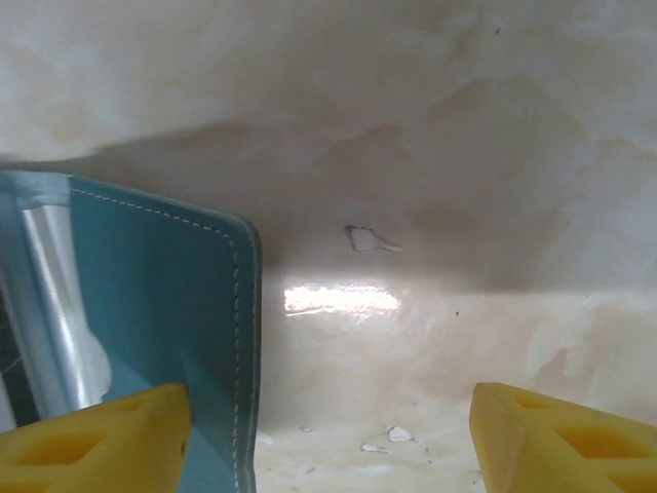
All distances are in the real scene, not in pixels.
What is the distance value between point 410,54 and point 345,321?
0.07 meters

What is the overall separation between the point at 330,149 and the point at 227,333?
0.168ft

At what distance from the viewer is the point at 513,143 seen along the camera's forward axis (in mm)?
103

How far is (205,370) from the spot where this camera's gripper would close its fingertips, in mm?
31

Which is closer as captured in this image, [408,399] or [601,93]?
[601,93]

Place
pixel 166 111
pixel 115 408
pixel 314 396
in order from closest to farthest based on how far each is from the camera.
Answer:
pixel 115 408, pixel 166 111, pixel 314 396

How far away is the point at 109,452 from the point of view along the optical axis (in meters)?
0.06

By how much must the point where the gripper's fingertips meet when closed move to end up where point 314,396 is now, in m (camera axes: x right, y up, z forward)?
(-0.005, -0.012, 0.038)

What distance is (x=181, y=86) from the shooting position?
0.315 feet

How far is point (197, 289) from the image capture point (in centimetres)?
9.2

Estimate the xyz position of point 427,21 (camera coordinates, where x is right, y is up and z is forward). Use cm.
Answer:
(2.3, 5.3, 9.2)

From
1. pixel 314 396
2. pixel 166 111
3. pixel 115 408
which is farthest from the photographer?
pixel 314 396

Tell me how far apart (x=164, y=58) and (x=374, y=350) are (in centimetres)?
9.7

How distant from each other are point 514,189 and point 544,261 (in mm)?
24

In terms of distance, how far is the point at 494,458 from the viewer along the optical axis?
8.2cm

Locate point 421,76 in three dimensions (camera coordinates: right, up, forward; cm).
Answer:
(2.2, 4.2, 9.7)

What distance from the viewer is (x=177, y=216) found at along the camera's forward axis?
0.09m

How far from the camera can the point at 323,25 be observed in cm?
9.2

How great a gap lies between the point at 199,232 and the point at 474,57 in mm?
76

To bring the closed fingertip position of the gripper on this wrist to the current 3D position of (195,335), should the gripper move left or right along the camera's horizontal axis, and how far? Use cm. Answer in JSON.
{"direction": "left", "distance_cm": 3.2}

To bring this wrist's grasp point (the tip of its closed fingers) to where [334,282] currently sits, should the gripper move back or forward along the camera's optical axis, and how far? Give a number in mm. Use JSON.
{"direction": "forward", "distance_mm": 23}

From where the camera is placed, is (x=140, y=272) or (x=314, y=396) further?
(x=314, y=396)

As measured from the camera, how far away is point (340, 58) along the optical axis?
0.10 meters

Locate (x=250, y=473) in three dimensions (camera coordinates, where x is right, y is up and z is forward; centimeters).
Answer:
(-2.1, -6.0, 10.7)

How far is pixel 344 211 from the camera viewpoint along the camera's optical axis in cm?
10.8

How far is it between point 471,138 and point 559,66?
0.03 m
